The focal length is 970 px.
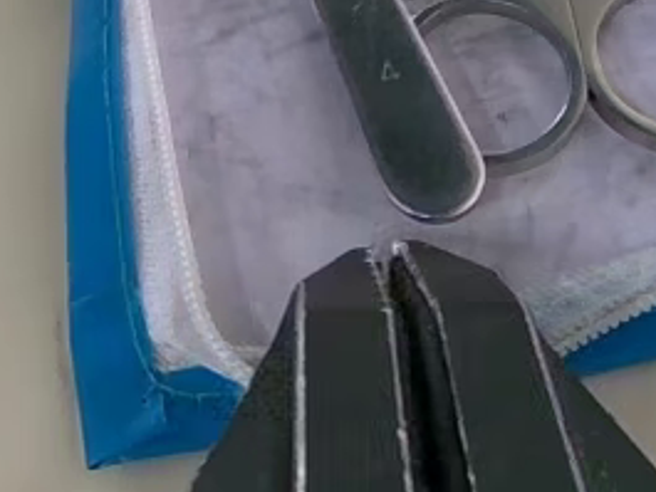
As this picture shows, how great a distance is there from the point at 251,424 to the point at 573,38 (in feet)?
0.21

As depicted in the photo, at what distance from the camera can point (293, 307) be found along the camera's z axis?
90 mm

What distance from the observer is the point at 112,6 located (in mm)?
130

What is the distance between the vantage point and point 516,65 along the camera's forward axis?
11.5cm

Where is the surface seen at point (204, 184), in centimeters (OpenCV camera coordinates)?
(-1.4, -0.7, 11.0)

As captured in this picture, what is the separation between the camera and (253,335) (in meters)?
0.10

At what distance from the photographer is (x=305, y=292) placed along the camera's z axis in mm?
92

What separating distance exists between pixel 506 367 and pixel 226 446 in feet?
0.08

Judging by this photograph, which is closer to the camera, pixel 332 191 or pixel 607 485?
pixel 607 485

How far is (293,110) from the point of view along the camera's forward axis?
0.11m

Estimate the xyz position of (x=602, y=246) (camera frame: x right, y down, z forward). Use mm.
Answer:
(28, 0, 99)

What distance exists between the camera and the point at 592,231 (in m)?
0.10

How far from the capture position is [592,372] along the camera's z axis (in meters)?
0.09

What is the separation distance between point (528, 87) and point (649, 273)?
2.8 cm

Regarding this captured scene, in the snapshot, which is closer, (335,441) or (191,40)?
(335,441)

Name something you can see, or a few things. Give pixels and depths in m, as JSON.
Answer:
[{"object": "scalpel handle", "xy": [370, 35], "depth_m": 0.117}]

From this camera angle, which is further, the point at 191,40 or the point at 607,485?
the point at 191,40

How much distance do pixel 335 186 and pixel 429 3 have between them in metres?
0.03
